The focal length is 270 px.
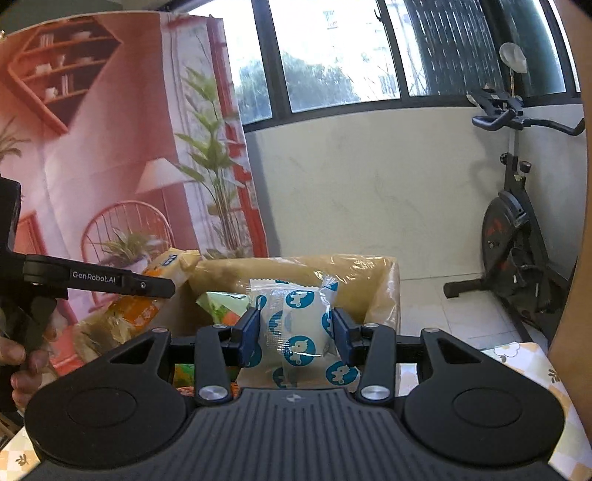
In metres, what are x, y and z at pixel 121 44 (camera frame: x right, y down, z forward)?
(-0.731, -0.853, 0.766)

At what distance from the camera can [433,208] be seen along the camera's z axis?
137.2 centimetres

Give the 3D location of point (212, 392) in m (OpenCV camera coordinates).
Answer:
(-0.019, 0.034, 0.056)

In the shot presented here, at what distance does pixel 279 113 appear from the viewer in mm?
1554

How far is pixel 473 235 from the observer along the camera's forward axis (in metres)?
1.35

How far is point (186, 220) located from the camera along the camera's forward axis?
1149 mm

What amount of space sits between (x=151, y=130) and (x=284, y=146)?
2.453 ft

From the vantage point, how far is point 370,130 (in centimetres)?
133.5

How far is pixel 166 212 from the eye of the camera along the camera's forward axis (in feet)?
3.52

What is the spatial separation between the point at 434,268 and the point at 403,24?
1.49 meters

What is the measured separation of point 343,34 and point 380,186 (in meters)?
0.96

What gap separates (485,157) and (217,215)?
1440 millimetres

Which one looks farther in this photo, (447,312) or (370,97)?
(370,97)

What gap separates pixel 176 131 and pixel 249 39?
0.95 metres

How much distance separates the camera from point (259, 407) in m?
0.05

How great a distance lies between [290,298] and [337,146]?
1.41 m

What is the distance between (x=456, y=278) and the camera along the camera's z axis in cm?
143.9

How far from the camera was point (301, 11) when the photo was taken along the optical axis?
128.2cm

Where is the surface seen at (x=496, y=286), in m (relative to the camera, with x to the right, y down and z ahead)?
(1.003, 0.204, 1.094)

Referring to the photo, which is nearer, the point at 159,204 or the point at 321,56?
the point at 159,204

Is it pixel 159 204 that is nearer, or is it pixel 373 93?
pixel 159 204
